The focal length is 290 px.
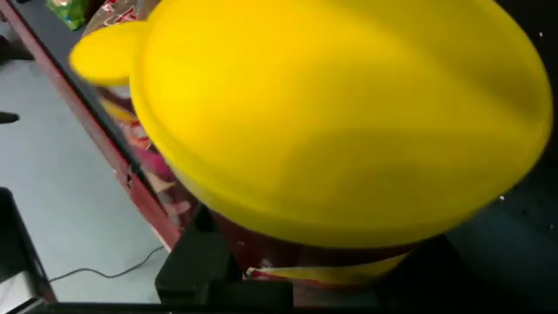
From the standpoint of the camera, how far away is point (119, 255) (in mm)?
1122

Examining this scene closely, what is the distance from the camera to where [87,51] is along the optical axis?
0.597ft

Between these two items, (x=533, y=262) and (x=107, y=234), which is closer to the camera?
(x=533, y=262)

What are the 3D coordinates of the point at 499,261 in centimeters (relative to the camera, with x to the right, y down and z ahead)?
(23.8, 10.9, 30.9)

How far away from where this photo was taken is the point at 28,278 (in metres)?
0.435

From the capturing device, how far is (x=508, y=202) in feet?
1.103

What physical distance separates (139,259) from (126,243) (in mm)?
88

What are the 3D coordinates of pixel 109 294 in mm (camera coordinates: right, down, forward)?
(-641, 514, 1097)

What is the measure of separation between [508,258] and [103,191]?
4.482 feet

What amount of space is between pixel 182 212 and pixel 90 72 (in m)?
0.155

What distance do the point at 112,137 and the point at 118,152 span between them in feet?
0.103

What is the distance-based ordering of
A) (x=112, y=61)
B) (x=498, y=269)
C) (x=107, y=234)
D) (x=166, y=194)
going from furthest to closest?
(x=107, y=234)
(x=498, y=269)
(x=166, y=194)
(x=112, y=61)

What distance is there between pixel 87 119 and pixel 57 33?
0.293m

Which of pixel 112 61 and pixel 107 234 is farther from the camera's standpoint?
pixel 107 234

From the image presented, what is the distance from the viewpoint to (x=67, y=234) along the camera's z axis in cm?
118.5

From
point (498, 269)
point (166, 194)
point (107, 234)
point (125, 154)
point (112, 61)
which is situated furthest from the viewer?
point (107, 234)

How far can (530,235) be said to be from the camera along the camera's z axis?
0.322 meters

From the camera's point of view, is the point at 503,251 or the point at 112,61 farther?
the point at 503,251

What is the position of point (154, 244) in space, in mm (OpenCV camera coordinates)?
(-486, 337, 1138)

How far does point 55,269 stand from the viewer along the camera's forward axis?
1125 millimetres

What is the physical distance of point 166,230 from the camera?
1.117 ft

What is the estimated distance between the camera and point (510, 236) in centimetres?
32.2

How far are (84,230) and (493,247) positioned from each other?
1350 mm
